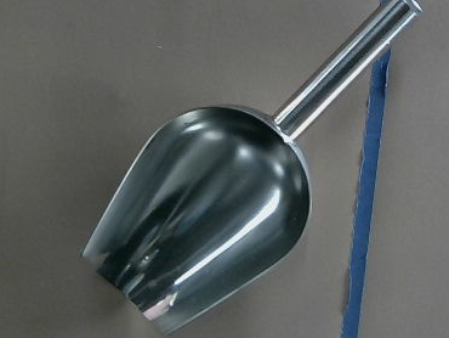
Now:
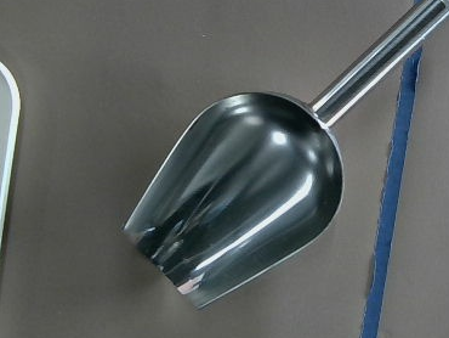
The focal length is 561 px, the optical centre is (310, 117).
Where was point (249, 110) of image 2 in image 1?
[209, 124]
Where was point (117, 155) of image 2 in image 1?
[73, 176]
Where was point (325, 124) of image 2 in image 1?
[289, 137]
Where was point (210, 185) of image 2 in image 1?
[172, 205]
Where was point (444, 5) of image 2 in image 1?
[409, 7]
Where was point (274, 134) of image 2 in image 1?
[238, 148]
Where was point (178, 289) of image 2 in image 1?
[145, 315]
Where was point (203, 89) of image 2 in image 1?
[162, 103]
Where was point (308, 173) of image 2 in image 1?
[275, 187]
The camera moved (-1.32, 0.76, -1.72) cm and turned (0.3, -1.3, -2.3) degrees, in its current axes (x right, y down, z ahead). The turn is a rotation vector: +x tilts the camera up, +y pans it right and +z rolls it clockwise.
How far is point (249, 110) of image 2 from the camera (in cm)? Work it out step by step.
Same point in image 1: (209, 124)
Lens distortion: small
Without the rotation = (209, 124) rotated by (-0.3, 1.3, 2.3) degrees = (222, 123)
Disparity in x = 222 - 249 = -27 px
Pixels from centre = 222 - 310 = -88 px
Depth = (focal length · move right - pixels from centre · move ahead) / disparity = (561 · (-1.32) - (-88) · (-1.72)) / (-27) = (-740.52 - 151.36) / (-27) = -891.88 / (-27) = 33.0 cm
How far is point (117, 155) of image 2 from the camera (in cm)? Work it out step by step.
Same point in image 1: (73, 176)
Lens distortion: small
Without the rotation = (73, 176) rotated by (-0.3, 1.3, 2.3) degrees = (86, 169)
Disparity in x = 86 - 117 = -31 px
Pixels from centre = 86 - 310 = -224 px
Depth = (focal length · move right - pixels from centre · move ahead) / disparity = (561 · (-1.32) - (-224) · (-1.72)) / (-31) = (-740.52 - 385.28) / (-31) = -1125.8 / (-31) = 36.3 cm
